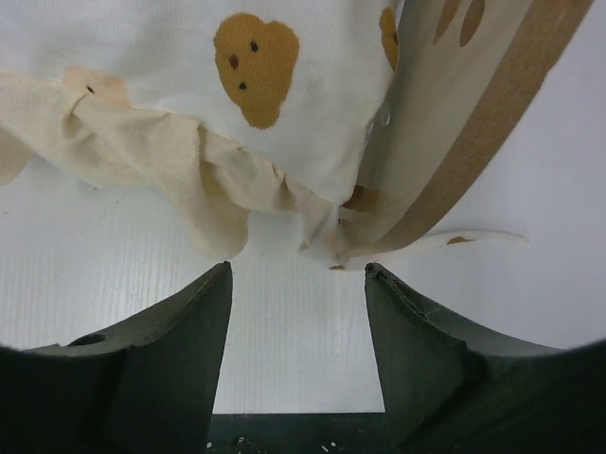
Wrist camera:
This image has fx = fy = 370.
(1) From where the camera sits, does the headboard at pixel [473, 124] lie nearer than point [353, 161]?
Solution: yep
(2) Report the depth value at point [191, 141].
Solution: 6.2 inches from the camera.
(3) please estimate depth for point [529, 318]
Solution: It's about 11.8 inches away.
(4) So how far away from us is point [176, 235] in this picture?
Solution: Close to 11.3 inches.
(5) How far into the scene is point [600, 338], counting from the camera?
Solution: It's about 11.9 inches away.
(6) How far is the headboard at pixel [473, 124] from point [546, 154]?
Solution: Estimated: 11.2 inches.
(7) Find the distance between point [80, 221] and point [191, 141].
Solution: The distance is about 7.1 inches.
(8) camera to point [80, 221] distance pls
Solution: Looks like 11.2 inches.
